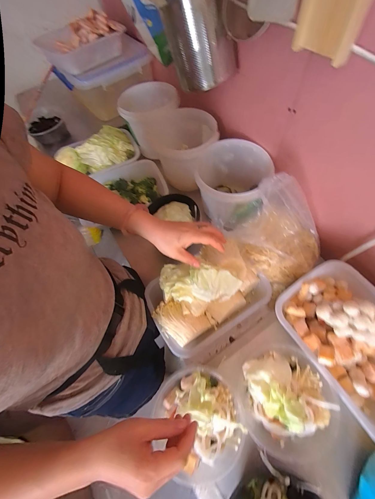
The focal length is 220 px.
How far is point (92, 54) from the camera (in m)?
0.75
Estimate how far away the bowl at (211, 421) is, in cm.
37.8
